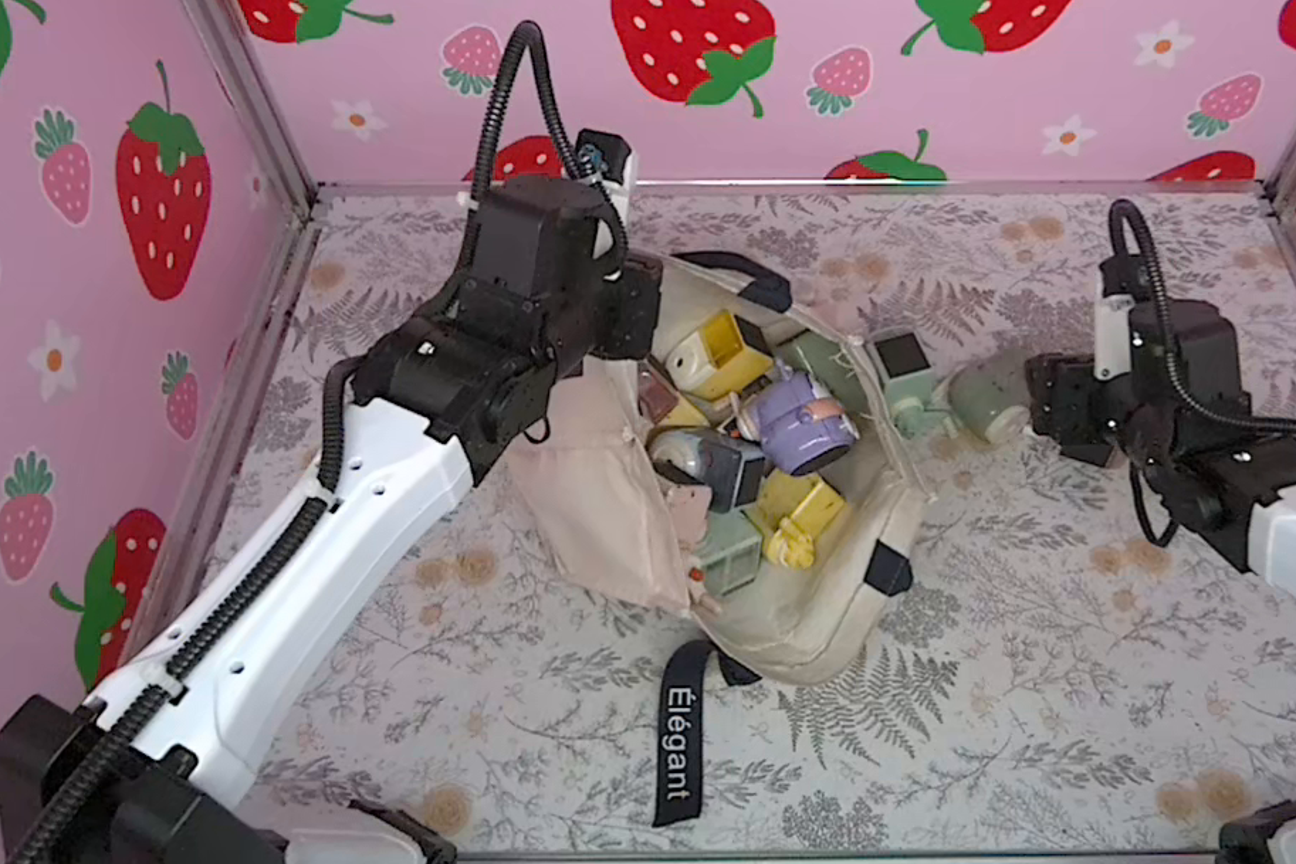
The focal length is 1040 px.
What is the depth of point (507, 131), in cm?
55.7
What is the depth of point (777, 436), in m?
0.873
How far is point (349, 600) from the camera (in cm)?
47.6
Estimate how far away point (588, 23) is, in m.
1.106
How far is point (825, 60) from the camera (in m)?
1.141
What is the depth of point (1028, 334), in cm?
110.8
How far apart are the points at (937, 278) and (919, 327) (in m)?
0.075
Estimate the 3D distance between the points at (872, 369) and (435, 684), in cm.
47.0
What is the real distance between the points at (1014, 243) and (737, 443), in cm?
46.6
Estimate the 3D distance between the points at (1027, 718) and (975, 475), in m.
0.226
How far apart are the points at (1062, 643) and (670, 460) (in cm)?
37.3
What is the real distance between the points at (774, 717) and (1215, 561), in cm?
42.7
